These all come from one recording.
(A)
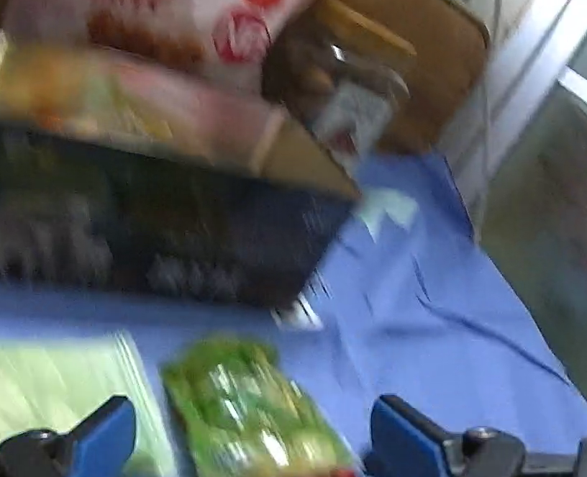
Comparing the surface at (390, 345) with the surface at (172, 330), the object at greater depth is the surface at (390, 345).
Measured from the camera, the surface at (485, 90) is 64.9 cm away.
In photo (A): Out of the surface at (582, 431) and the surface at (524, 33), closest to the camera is the surface at (582, 431).
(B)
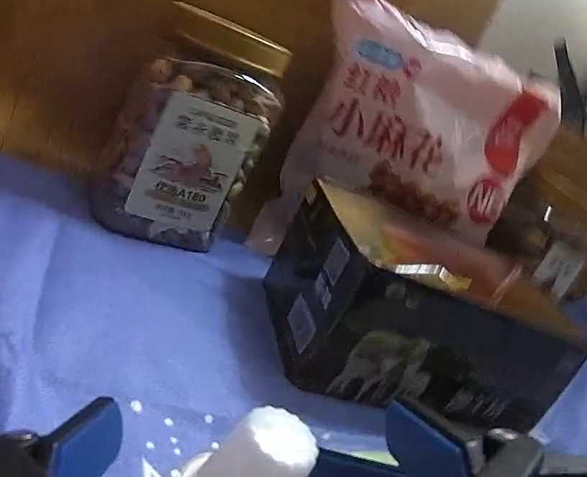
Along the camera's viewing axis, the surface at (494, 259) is 42.6 cm out.
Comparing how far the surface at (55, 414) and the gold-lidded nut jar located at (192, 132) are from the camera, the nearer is the surface at (55, 414).
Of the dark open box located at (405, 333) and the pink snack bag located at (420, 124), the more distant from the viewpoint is the pink snack bag.
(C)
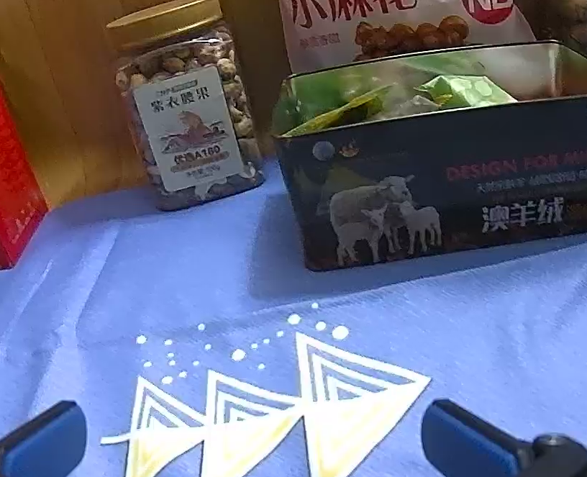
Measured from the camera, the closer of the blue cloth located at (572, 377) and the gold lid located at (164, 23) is the blue cloth.
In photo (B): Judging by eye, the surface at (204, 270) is 35.6 cm from the camera.
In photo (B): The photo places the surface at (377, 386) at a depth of 29.5 cm.
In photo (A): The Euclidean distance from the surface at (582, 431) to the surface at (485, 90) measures 43.7 cm.
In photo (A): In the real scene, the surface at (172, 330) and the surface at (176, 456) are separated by 7.4 cm, point to point.
